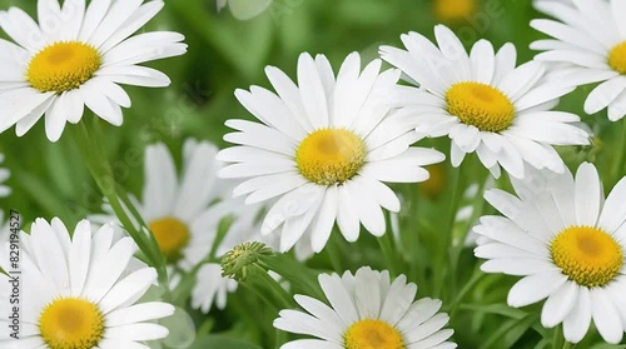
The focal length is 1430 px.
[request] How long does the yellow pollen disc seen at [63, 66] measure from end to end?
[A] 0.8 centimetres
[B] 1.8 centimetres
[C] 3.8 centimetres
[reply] B
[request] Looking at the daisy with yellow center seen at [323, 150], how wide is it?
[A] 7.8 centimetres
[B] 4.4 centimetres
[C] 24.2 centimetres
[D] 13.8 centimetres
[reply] B
